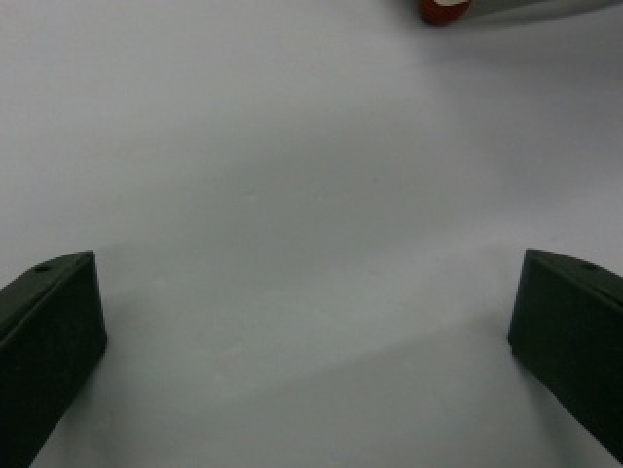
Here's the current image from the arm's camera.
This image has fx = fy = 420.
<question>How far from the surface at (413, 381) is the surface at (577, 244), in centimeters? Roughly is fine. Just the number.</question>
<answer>6</answer>
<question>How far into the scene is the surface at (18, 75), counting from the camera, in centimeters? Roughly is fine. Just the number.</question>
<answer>13</answer>
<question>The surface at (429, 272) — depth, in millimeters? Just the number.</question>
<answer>107</answer>
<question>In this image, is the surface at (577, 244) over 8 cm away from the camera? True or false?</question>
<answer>true</answer>
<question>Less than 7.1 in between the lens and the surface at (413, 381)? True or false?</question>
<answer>true</answer>
